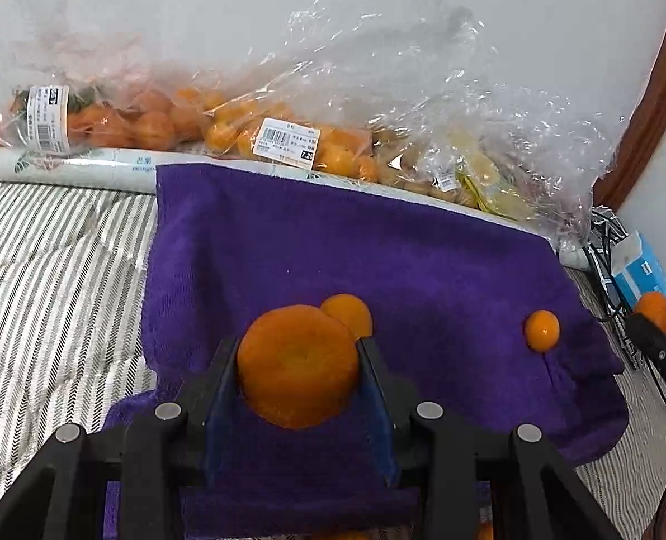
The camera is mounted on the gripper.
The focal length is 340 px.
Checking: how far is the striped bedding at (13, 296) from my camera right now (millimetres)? approximately 143 millimetres
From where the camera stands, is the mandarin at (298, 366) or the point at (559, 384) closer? the mandarin at (298, 366)
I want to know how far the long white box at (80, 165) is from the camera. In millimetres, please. approximately 199 millimetres
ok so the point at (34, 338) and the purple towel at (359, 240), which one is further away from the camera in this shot the purple towel at (359, 240)
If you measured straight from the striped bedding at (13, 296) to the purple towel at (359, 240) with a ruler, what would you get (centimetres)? approximately 24.5 centimetres
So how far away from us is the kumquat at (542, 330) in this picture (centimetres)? approximately 23.2 centimetres
